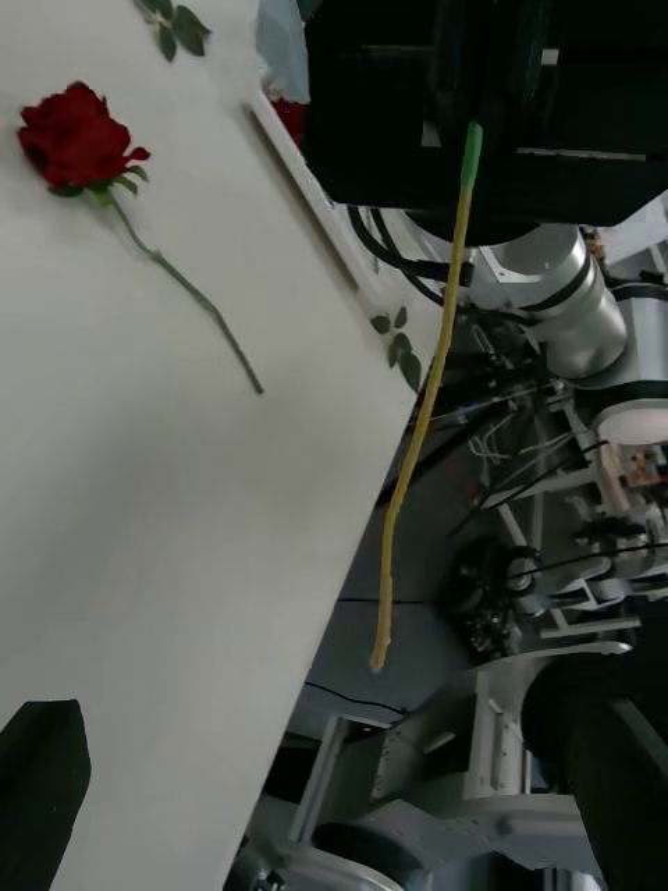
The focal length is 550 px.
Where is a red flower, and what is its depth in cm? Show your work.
Pixel: (75, 134)
Opposite edges: (40, 171), (108, 114)
Size in the image = √((108 − 40)² + (171 − 114)²) = 89 px
True size ≈ 7.0 cm
Depth = focal length × true size ÷ size in the image = 550 × 7.0 ÷ 89 = 43.3 cm
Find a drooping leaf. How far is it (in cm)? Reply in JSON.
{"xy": [379, 323], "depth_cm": 86.3}
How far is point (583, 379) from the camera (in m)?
0.466
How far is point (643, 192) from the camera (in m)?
0.158
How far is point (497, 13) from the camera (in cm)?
14.1
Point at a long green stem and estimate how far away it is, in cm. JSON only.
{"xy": [159, 258], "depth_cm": 50.4}
